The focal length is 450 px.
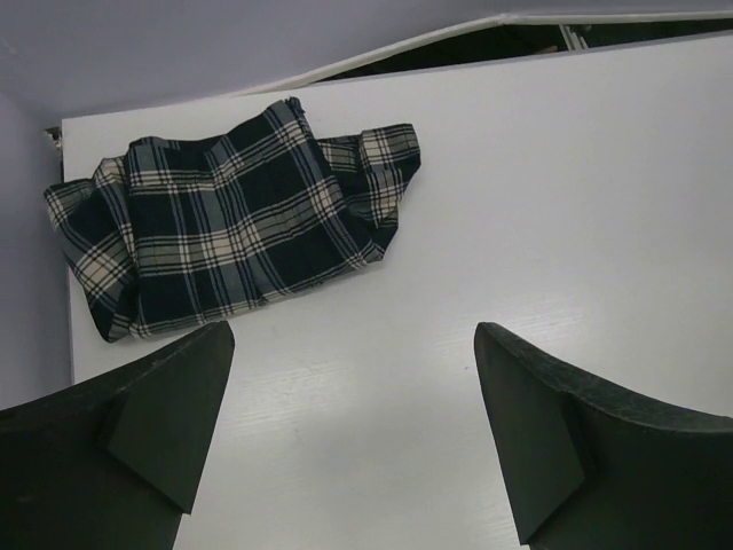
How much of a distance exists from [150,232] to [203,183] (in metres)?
0.07

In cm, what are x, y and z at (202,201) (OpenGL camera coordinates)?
(-16.8, 8.1, -44.8)

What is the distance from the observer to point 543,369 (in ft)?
0.32

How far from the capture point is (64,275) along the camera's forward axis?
0.49 metres

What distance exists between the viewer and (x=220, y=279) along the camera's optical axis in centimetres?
43.1

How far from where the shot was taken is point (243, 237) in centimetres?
44.0

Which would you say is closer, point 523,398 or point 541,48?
point 523,398

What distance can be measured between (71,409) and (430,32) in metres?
0.64

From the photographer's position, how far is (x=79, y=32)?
17.02 inches

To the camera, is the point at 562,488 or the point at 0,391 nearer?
the point at 562,488

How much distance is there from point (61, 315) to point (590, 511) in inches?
21.17

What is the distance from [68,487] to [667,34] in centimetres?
86.3

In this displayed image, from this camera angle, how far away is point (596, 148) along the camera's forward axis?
1.879 ft

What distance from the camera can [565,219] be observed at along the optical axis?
0.54 meters

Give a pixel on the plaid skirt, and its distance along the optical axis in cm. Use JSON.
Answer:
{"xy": [230, 229], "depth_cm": 44.6}

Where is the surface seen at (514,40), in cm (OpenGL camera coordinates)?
(21.0, 34.8, -64.3)

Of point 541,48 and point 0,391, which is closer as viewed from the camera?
point 0,391

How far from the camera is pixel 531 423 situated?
0.10 metres
